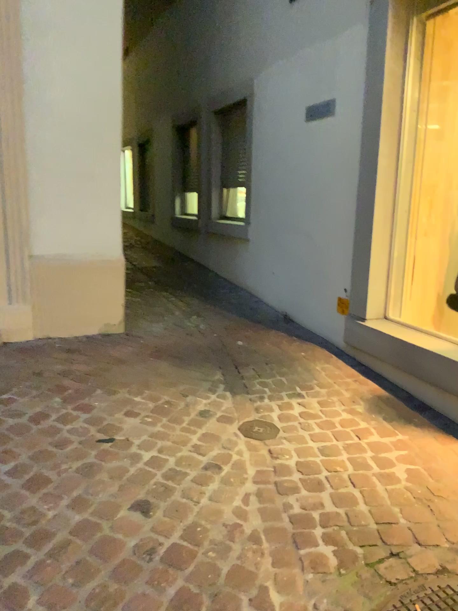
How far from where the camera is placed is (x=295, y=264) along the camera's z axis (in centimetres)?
408

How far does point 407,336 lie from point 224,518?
1.61 meters

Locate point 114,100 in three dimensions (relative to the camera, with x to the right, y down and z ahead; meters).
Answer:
(-0.75, -1.31, 3.34)

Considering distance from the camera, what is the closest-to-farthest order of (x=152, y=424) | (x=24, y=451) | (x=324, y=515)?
1. (x=324, y=515)
2. (x=24, y=451)
3. (x=152, y=424)

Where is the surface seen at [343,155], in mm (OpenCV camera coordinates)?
(772, -960, 3369)

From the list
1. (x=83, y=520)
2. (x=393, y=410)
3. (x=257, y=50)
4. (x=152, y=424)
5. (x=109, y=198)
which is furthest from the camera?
(x=257, y=50)

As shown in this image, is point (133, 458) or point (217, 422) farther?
point (217, 422)

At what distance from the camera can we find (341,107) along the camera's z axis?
11.0ft

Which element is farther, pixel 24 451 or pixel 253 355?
pixel 253 355

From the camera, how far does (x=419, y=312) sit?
3396 mm

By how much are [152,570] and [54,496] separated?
0.48 meters

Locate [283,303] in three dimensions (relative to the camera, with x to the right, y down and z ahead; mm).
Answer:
(474, 37, 4281)

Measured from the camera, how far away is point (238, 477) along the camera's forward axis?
6.70ft

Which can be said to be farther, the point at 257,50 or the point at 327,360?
the point at 257,50

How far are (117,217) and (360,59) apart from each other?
6.12ft

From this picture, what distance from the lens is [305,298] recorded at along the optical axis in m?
3.97

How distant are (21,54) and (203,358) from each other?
213cm

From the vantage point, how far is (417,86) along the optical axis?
10.1ft

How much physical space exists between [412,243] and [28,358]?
2489 mm

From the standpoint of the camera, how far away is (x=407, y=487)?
2023 mm

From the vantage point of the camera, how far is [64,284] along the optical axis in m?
3.33

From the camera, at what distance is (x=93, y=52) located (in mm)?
3201

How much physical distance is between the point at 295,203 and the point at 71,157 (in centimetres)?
173
